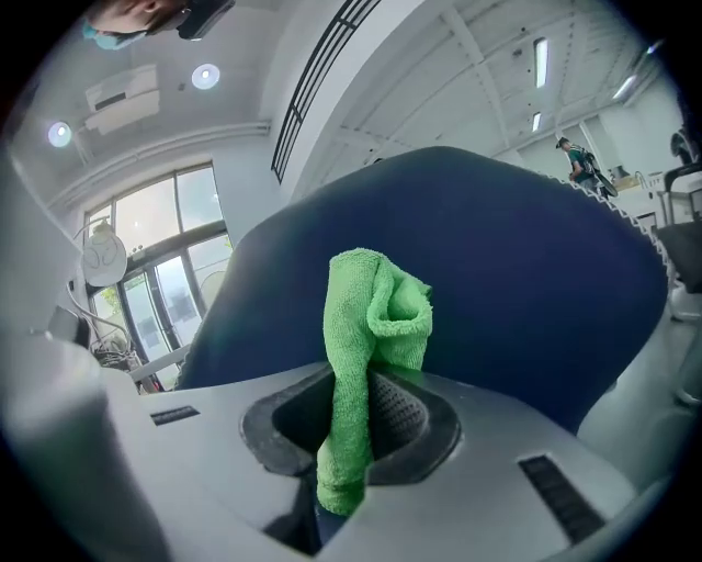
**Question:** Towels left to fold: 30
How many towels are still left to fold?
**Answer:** There are 30 towels left to fold.

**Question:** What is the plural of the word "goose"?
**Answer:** Geese

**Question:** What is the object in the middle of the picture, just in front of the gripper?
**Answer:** A green cloth

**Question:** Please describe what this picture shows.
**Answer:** A fisheye view shows a gripper at a fuzzy green cloth in front of a large dark blue surface, in a bright white room with tall windows and ceiling lights.

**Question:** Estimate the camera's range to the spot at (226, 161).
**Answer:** 8.6 feet.

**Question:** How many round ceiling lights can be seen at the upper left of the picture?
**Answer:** There are two round ceiling lights.

